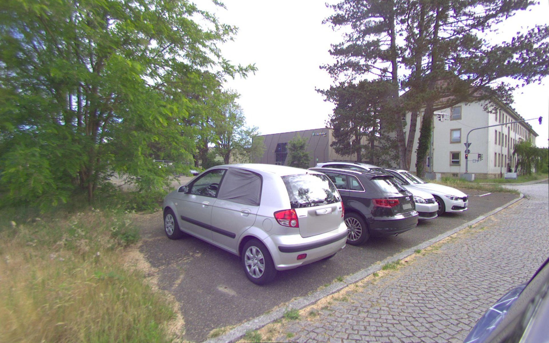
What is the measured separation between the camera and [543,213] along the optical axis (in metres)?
9.99

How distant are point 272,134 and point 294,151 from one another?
925 inches

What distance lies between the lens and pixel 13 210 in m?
5.79

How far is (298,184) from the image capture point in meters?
5.02

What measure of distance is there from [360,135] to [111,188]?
42.8 metres

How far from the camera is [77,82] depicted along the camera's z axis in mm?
5377

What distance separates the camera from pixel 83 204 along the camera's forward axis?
6633mm

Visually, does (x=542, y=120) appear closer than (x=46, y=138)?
No

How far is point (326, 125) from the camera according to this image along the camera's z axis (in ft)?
77.4

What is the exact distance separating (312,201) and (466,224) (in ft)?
20.6

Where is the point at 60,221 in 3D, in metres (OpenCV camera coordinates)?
(-3.89, 0.96, 5.25)

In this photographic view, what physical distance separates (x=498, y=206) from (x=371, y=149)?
3465 cm

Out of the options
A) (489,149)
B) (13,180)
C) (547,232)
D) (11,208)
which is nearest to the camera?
(13,180)

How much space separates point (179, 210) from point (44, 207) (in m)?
2.39

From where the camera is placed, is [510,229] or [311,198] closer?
[311,198]

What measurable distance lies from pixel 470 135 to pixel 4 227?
4264cm

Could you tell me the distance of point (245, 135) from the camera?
4813 cm

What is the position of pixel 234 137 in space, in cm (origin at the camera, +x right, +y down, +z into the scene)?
(-648, -523, 5085)

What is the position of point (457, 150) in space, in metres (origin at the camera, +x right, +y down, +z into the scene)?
(29.11, -2.63, 44.33)

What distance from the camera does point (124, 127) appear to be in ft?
21.2

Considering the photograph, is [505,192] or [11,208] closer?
[11,208]

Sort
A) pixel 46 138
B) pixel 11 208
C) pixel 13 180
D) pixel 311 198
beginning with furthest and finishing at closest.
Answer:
pixel 11 208 > pixel 46 138 > pixel 13 180 > pixel 311 198

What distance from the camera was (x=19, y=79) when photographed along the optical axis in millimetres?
5610
